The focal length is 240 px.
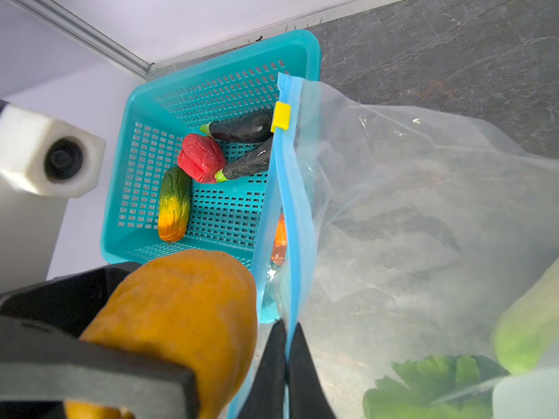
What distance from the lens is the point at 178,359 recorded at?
0.236ft

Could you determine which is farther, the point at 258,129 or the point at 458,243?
the point at 258,129

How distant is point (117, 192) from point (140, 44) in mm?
370

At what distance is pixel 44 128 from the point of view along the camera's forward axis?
96mm

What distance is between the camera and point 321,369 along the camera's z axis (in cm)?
28.1

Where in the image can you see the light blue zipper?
(294, 217)

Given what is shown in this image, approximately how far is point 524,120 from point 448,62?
92mm

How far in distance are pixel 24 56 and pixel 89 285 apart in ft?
1.961

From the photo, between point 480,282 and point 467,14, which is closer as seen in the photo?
point 480,282

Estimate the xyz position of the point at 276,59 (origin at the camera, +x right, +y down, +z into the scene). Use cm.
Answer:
(-0.3, -15.4, 25.2)

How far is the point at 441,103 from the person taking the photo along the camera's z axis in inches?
9.69

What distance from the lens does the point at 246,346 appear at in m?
0.090

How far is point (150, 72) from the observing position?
59.2cm

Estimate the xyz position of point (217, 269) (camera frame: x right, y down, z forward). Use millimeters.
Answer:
(-25, 23, 97)

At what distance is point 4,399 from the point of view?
6.4 centimetres

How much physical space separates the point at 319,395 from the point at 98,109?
0.711 metres

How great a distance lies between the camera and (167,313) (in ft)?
0.252

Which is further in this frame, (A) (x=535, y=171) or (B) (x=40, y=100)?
(B) (x=40, y=100)
